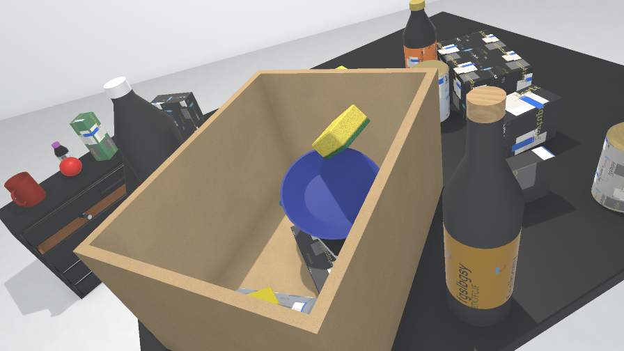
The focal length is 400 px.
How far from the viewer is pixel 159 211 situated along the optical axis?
515 mm

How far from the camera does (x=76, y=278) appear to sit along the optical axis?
1657mm

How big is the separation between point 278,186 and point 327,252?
0.715ft

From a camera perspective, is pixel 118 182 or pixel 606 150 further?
pixel 118 182

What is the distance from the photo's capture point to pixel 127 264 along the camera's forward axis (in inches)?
15.61

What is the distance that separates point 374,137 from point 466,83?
0.233m

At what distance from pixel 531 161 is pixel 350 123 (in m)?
0.266

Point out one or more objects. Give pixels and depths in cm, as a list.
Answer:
- bottle [482, 217]: 37.1 cm
- sponge [340, 133]: 53.6 cm
- box [529, 119]: 65.7 cm
- plate [327, 191]: 60.6 cm

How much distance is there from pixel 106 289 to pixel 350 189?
1532 millimetres

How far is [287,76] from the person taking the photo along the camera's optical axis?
0.650 meters

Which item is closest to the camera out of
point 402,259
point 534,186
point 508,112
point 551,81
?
point 402,259

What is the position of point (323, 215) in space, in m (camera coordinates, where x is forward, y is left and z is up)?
(0.587, -0.017, -0.059)

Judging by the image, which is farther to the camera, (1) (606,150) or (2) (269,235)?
(2) (269,235)

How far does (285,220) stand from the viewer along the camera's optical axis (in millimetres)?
705

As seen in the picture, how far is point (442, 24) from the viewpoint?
1170 mm

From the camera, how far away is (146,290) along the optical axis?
412 millimetres

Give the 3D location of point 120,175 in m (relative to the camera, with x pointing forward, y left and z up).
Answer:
(1.673, 0.800, 0.001)

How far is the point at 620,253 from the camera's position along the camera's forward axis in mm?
515
